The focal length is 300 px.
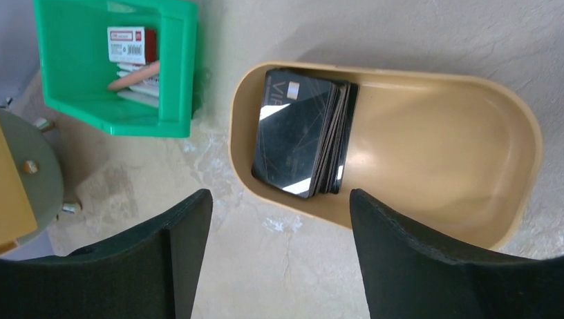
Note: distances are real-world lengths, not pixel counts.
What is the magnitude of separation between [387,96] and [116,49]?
0.30 meters

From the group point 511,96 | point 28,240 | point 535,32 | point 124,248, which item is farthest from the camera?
point 28,240

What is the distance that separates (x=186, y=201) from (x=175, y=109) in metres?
0.17

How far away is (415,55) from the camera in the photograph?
193mm

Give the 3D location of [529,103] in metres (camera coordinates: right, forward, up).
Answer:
(0.139, 0.166, 0.032)

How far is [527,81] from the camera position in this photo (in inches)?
6.49

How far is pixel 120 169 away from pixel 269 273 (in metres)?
0.27

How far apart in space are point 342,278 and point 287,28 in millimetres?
211

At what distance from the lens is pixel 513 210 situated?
14.7cm

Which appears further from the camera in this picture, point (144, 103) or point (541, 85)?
point (144, 103)

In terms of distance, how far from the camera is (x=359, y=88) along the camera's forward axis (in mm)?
212

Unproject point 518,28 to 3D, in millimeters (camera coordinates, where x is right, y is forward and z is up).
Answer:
(129, 163, 72)

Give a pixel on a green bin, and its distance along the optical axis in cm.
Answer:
[185,70], 26.8 cm

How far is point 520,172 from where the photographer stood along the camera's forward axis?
155 mm

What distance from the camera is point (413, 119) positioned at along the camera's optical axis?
19.7 cm

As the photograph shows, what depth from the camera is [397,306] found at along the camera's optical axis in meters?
0.09

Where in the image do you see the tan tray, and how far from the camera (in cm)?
(455, 132), 18.5 cm

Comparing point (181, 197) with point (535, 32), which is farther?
point (181, 197)

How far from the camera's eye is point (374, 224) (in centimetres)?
11.0
